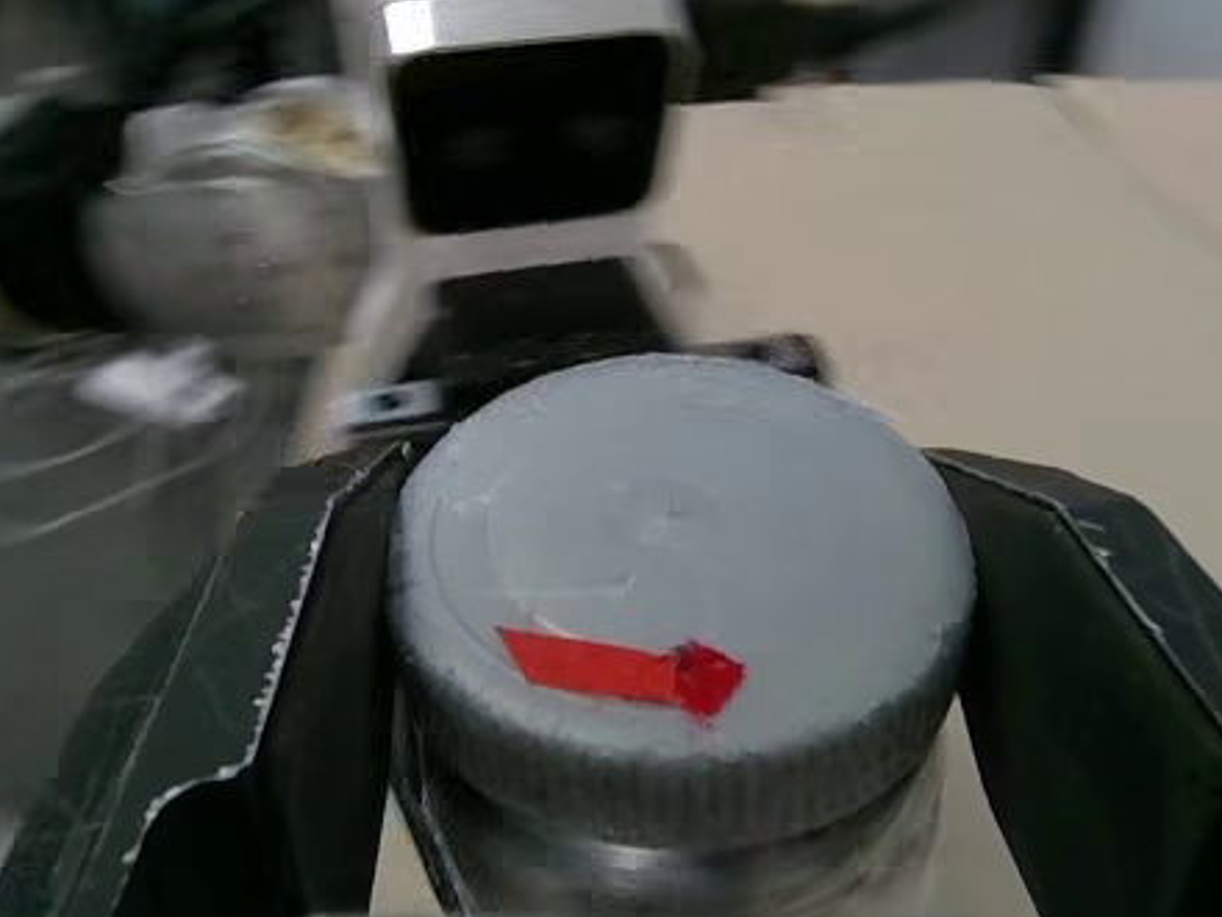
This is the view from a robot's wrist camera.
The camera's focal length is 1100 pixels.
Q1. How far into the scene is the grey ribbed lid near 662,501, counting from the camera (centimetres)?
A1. 8.7 cm

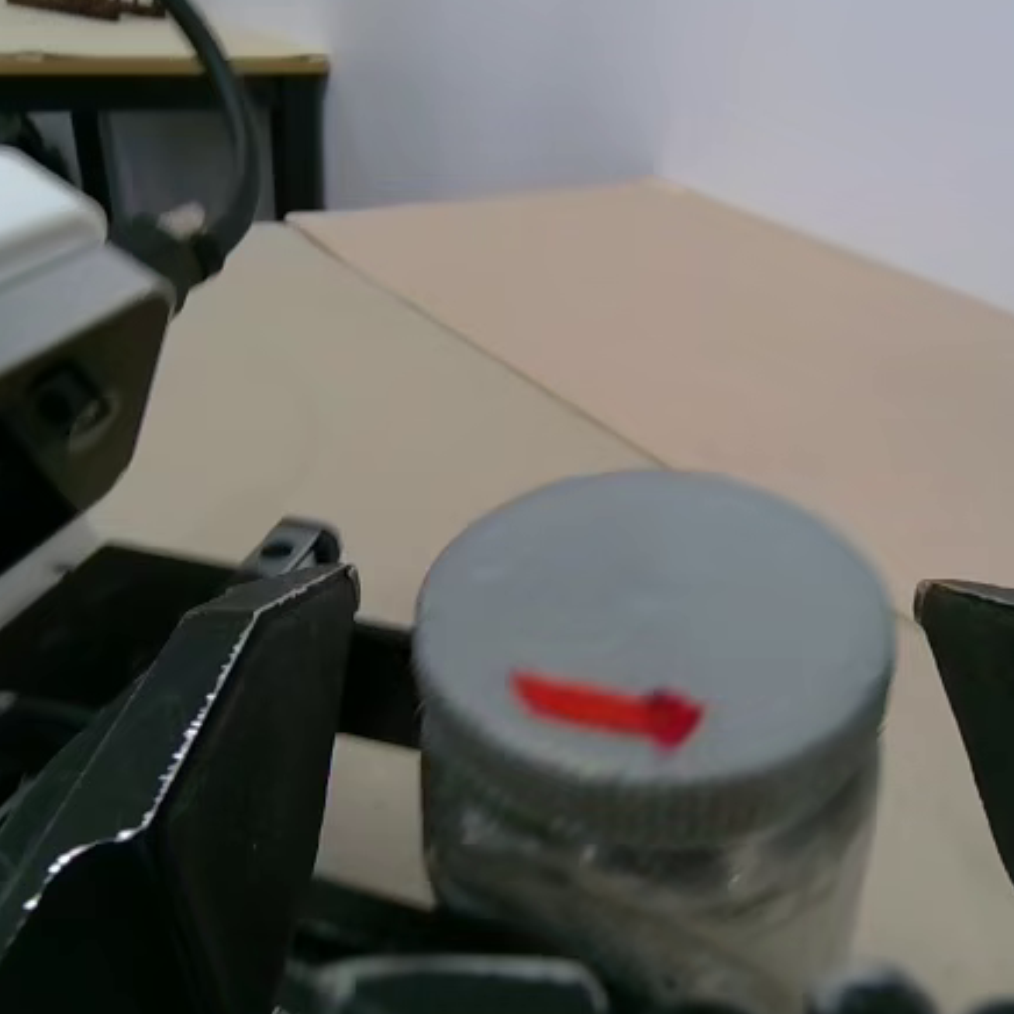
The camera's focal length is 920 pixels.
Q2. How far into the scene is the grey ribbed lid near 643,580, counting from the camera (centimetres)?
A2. 9.3 cm

